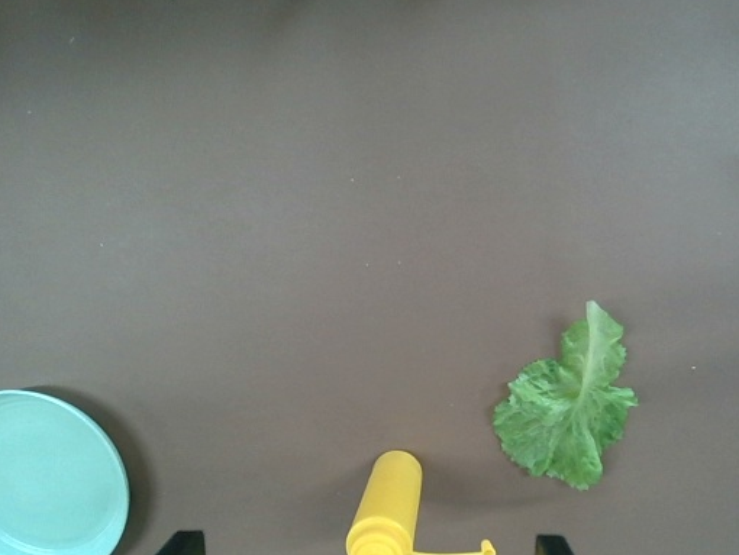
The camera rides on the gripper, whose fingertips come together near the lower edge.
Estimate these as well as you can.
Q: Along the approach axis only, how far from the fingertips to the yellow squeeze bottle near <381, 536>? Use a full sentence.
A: Along the gripper's pointing direction, the yellow squeeze bottle near <381, 536> lies ahead of the fingertips by 21.2 cm.
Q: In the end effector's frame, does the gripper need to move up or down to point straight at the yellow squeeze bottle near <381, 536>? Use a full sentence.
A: In the gripper frame, pointing straight at the yellow squeeze bottle near <381, 536> requires the gripper to move down.
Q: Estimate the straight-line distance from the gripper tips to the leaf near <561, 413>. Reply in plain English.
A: Straight-line range from the fingertips to the leaf near <561, 413>: 36.2 cm.
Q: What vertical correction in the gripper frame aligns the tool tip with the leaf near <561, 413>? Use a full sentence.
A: For the arm to point straight at the leaf near <561, 413>, its up/down shift in the gripper frame is 4.1 cm down.
